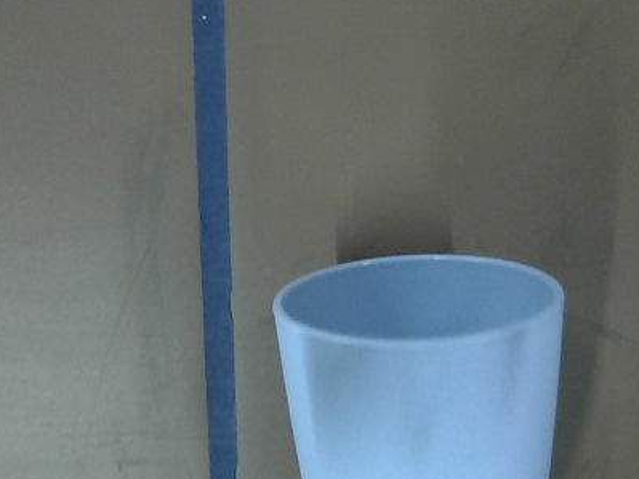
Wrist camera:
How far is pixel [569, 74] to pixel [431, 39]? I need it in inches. around 1.7 in
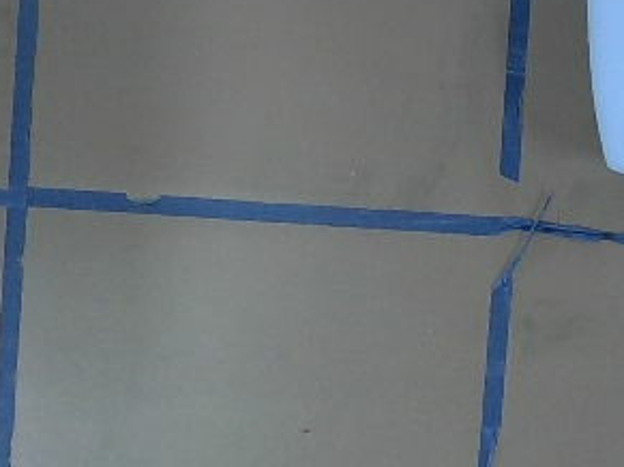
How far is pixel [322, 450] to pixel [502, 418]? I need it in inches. around 3.6 in
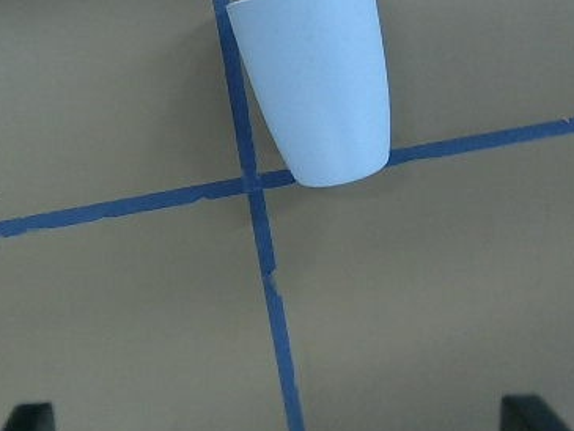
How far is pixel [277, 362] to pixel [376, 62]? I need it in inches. around 7.6 in
